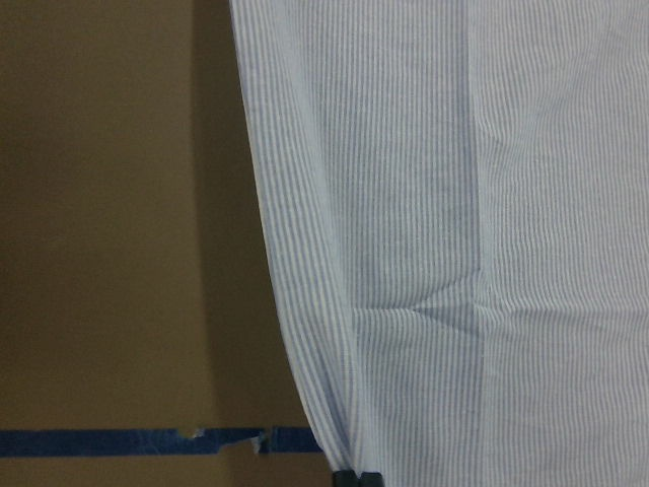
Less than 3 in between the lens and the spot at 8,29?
no

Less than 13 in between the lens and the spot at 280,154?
yes

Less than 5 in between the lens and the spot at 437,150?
no

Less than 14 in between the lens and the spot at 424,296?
yes

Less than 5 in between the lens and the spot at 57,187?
no

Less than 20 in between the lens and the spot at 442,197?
yes

